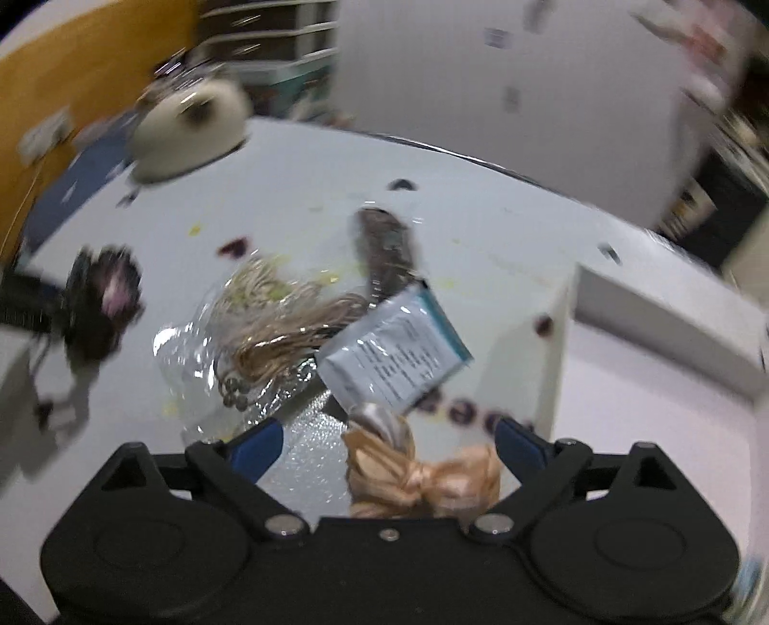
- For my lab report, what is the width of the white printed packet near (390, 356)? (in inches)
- 2.6 in wide.
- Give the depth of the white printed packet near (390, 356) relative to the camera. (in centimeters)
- The camera is 23.5 cm from the white printed packet near (390, 356).
